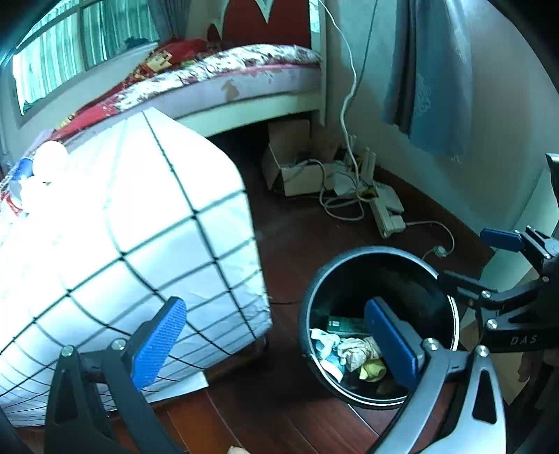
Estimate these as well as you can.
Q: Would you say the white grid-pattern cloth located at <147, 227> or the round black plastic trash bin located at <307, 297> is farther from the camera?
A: The round black plastic trash bin
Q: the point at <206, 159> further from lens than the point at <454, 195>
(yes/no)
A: No
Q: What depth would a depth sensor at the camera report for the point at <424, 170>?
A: 0.614 m
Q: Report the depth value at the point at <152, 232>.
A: 0.100 m
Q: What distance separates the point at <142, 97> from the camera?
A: 0.423 m
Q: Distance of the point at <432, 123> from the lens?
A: 0.370 m
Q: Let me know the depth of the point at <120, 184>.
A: 0.125 m
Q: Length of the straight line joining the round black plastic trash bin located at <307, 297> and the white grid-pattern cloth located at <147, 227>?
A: 0.220 m
